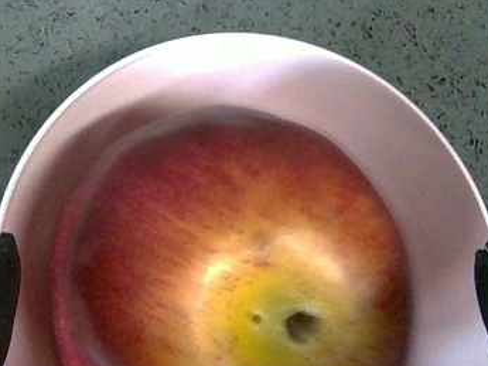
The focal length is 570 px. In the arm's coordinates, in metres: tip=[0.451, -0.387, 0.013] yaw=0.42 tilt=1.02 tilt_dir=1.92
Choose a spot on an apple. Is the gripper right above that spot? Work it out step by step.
Apple: pixel (234, 301)
Going straight down, the gripper lands at: (234, 264)
Offset right in the image ≈ 0.000 m
Offset up in the image ≈ -0.007 m
Image right, in the arm's axes = (cos(yaw), sin(yaw)) = (cos(0.42), sin(0.42)) = (0.913, 0.408)
Image up, in the arm's axes = (-sin(yaw), cos(yaw)) = (-0.408, 0.913)
Move = offset right · image right + offset up · image up = 0.000 · (0.913, 0.408) + (-0.007) · (-0.408, 0.913) = (0.003, -0.006) m
Target = tip + move = (0.451, -0.387) + (0.003, -0.006) = (0.454, -0.393) m
Distance to move = √(0.003² + (-0.006)²) = 0.007 m
Lined up (within 0.02 m)? 0.007 < 0.02, so yes
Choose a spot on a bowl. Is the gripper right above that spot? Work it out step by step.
Bowl: pixel (301, 82)
Going straight down, the gripper lands at: (234, 264)
Offset right in the image ≈ 0.019 m
Offset up in the image ≈ 0.046 m
Image right, in the arm's axes = (cos(yaw), sin(yaw)) = (cos(0.42), sin(0.42)) = (0.913, 0.408)
Image up, in the arm's axes = (-sin(yaw), cos(yaw)) = (-0.408, 0.913)
Move = offset right · image right + offset up · image up = 0.019 · (0.913, 0.408) + 0.046 · (-0.408, 0.913) = (-0.001, 0.050) m
Target = tip + move = (0.451, -0.387) + (-0.001, 0.050) = (0.450, -0.337) m
Distance to move = √((-0.001)² + 0.050²) = 0.050 m
Lined up (within 0.02 m)? 0.050 ≥ 0.02, so no
